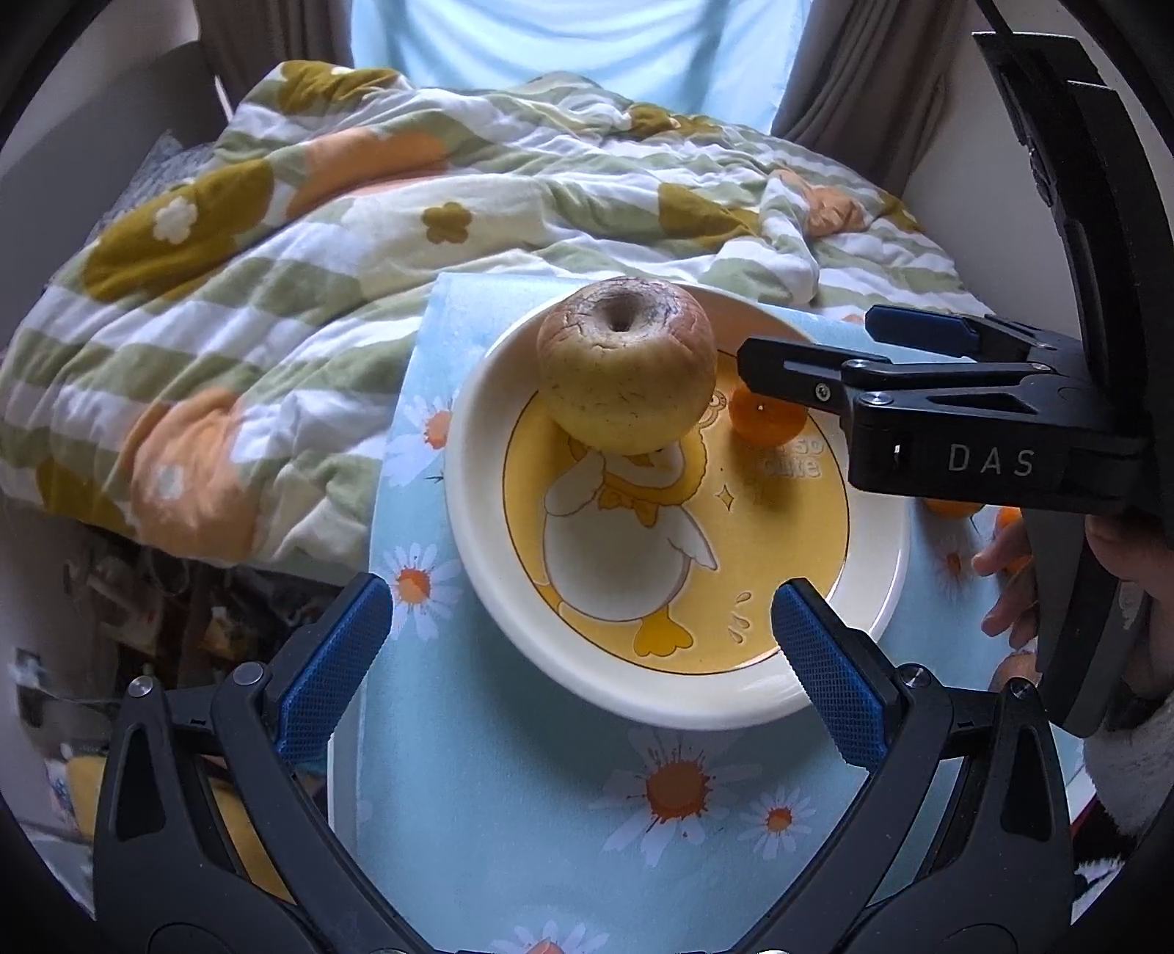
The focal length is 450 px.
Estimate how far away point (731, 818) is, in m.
0.128
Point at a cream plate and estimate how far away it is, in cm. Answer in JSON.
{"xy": [874, 588], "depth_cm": 15.5}
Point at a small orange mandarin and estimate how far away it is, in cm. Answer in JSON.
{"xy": [764, 423], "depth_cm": 19.3}
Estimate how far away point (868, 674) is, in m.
0.066
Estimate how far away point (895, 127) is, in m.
0.872
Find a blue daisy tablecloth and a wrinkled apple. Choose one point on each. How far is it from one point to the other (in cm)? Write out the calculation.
Blue daisy tablecloth: at (514, 808), depth: about 12.5 cm
Wrinkled apple: at (628, 368), depth: about 14.6 cm
Offset in the image plane: about 16.3 cm
Depth offset = 14.6 - 12.5 = 2.1 cm
Distance = sqrt(offset in the image plane^2 + depth offset^2) = sqrt(16.3^2 + 2.1^2) = 16.4 cm
